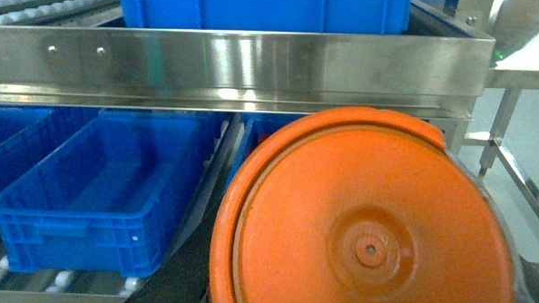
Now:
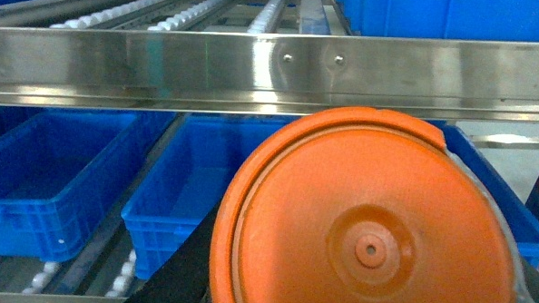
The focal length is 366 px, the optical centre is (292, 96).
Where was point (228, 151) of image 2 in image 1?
[140, 145]
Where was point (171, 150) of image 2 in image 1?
[71, 143]
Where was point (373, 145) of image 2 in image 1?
moved
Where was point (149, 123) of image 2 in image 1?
[72, 118]
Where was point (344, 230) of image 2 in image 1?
moved
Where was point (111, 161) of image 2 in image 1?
[12, 155]
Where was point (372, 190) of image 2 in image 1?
moved
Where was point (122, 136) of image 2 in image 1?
[30, 130]
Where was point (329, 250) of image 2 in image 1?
moved
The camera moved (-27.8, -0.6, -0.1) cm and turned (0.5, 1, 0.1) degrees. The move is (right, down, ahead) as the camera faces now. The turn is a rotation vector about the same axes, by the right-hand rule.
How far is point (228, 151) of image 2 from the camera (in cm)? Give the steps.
Match in image 1: (140, 145)
Lens distortion: small
Corrected for the turn = (140, 145) rotated by (-0.5, -1, -0.1) degrees = (132, 149)
Parallax in x = 132 - 228 = -96 px
Pixels from centre = 132 - 292 = -160 px
Depth = (focal length * move right - pixels from centre * move ahead) / parallax = (366 * (-27.8) - (-160) * (-0.1)) / (-96) = (-10174.8 - 16) / (-96) = -10190.8 / (-96) = 106.2 cm
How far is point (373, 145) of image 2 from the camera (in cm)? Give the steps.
Match in image 1: it moved, so can't triangulate
Estimated depth ~ 6.7 cm
